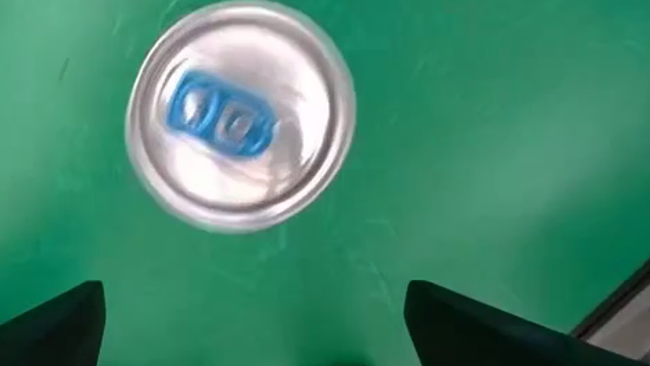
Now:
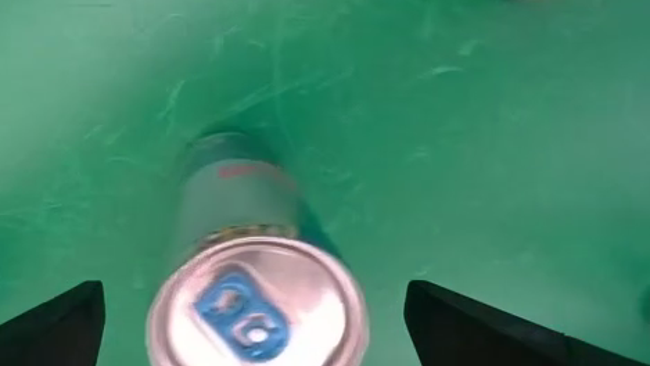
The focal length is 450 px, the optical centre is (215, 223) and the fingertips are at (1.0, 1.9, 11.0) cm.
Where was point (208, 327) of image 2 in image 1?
[198, 142]
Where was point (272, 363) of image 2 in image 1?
[270, 153]
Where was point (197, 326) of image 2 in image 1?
[191, 147]
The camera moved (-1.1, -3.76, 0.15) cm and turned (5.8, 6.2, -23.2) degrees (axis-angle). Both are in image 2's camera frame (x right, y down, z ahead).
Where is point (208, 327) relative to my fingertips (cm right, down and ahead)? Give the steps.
Match in image 1: (198, 142)
Lens distortion: small
With the camera's turn undone = (198, 142) rotated by (-5.8, -6.2, 23.2) degrees = (175, 177)
Disparity in y = 177 − 327 = -150 px
Pixels from centre = 177 − 223 = -46 px
Depth = (focal length × move down − pixels from centre × move ahead) / disparity = (450 × (-3.76) − (-46) × 0.15) / (-150) = (-1692 − (-6.9)) / (-150) = -1685.1 / (-150) = 11.2 cm
Right of the camera = (x − centre x) × depth / focal length = (208 − 215) × 11.2 / 450 = -0.2 cm
Down from the camera = (y − centre y) × depth / focal length = (327 − 223) × 11.2 / 450 = 2.6 cm
From the fingertips = (right, down, depth) − fingertips = (-0.2, 2.6, 11.2) − (1.0, 1.9, 11.0) = (-1.2, 0.7, 0.2) cm
Would the fingertips close on that exact spot? yes
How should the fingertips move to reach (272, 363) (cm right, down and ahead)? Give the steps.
Match in image 1: (270, 153)
Lens distortion: small
With the camera's turn undone = (270, 153) rotated by (-5.8, -6.2, 23.2) degrees = (236, 215)
Disparity in y = 215 − 363 = -148 px
Pixels from centre = 215 − 223 = -8 px
Depth = (focal length × move down − pixels from centre × move ahead) / disparity = (450 × (-3.76) − (-8) × 0.15) / (-148) = (-1692 − (-1.2)) / (-148) = -1690.8 / (-148) = 11.4 cm
Right of the camera = (x − centre x) × depth / focal length = (272 − 215) × 11.4 / 450 = 1.4 cm
Down from the camera = (y − centre y) × depth / focal length = (363 − 223) × 11.4 / 450 = 3.5 cm
From the fingertips = (right, down, depth) − fingertips = (1.4, 3.5, 11.4) − (1.0, 1.9, 11.0) = (0.4, 1.6, 0.4) cm
Would the fingertips close on that exact spot? maybe
